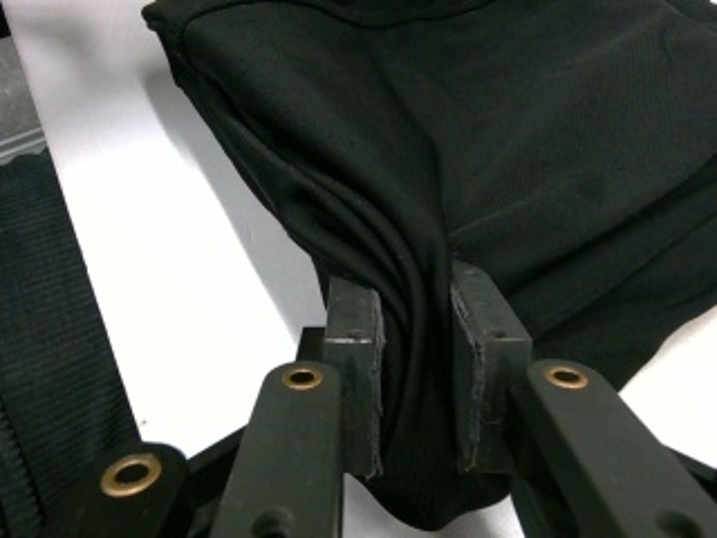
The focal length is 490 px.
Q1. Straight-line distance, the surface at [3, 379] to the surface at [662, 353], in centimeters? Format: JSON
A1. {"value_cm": 25.3}

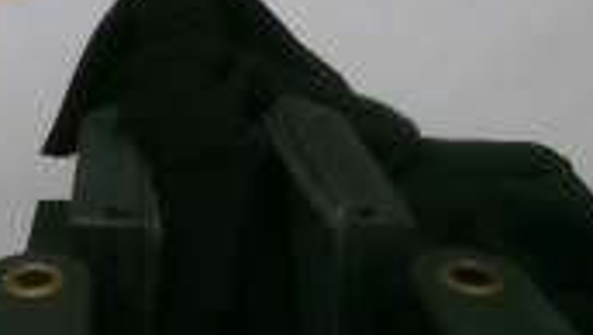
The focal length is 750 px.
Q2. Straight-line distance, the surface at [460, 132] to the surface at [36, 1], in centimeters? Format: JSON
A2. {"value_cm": 21.1}

